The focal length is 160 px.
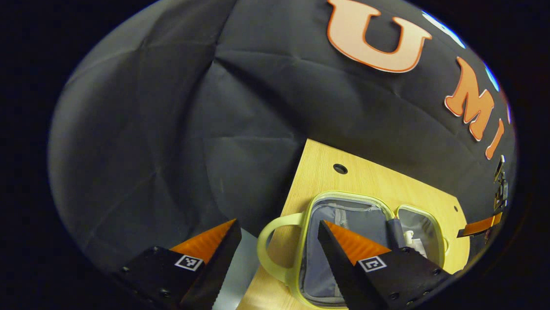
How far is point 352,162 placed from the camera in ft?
1.911

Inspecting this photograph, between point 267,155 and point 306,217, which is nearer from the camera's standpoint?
point 306,217

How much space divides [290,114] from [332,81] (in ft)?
0.714

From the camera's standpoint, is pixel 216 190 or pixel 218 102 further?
pixel 216 190

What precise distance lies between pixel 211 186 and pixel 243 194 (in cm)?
16.8

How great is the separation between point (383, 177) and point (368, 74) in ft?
1.500

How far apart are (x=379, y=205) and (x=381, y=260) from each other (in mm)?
336

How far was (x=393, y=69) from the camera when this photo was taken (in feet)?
1.009

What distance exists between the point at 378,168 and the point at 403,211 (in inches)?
12.30

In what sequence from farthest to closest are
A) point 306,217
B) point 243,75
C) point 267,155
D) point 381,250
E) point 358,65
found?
1. point 267,155
2. point 243,75
3. point 358,65
4. point 306,217
5. point 381,250

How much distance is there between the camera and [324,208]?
0.315m

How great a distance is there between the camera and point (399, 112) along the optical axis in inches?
15.65

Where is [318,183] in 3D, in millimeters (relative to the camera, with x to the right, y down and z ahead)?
(128, 95, 446)

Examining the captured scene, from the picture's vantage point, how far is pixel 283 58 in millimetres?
418

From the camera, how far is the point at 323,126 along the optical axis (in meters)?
0.578

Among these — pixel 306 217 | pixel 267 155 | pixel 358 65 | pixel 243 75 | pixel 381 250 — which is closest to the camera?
pixel 381 250

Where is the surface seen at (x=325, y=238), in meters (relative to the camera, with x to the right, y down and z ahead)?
(0.046, 0.086, 0.119)

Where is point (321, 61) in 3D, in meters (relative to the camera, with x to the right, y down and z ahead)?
(0.141, -0.333, 0.395)

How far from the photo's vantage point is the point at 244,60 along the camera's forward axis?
1.465 ft

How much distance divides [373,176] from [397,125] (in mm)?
245

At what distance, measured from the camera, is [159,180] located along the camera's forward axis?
454 mm

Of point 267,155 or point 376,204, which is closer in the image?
point 376,204

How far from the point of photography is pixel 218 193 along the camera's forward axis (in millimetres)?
740
